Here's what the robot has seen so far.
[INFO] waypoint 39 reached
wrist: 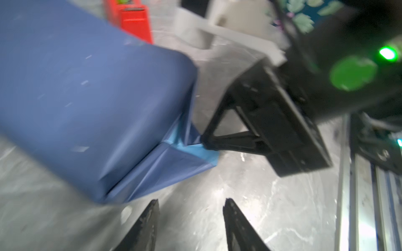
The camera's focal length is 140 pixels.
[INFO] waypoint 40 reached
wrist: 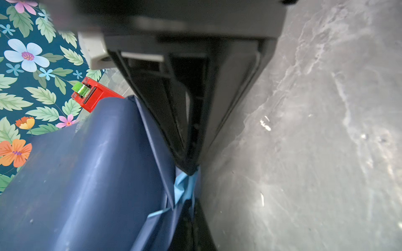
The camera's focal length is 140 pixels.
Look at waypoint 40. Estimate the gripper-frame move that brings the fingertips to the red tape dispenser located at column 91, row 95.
6.6 inches left / 1.0 inches up / 6.8 inches forward

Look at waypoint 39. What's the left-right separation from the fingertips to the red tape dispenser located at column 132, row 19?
3.7 inches left

